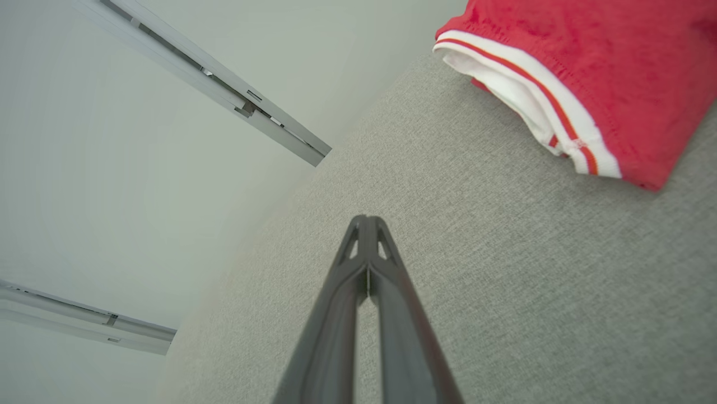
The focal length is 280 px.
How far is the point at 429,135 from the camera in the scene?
0.240 m

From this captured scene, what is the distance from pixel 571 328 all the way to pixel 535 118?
9.9cm

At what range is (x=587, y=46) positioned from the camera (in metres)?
0.126

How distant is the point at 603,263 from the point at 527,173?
0.061 meters

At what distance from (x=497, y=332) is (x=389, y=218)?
11.3cm

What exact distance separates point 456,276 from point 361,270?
0.102 m

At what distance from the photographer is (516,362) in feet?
0.391

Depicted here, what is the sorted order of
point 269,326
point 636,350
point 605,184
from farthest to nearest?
1. point 269,326
2. point 605,184
3. point 636,350

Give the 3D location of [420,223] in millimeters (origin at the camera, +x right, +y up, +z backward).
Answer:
(45, -17, -197)

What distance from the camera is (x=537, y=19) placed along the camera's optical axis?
0.146 m

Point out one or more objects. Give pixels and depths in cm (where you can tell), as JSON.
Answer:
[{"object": "grey fabric table", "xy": [504, 291], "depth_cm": 13.6}, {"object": "garment", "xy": [594, 72]}]

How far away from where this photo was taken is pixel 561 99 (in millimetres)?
126

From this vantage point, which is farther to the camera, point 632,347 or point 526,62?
point 526,62

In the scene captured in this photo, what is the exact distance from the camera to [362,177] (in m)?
0.288

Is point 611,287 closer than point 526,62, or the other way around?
point 611,287

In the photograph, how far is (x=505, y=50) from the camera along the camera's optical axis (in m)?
0.152

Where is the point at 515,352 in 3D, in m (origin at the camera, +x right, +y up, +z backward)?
(0.071, -0.068, -0.121)

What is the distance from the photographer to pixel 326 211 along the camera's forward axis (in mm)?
310
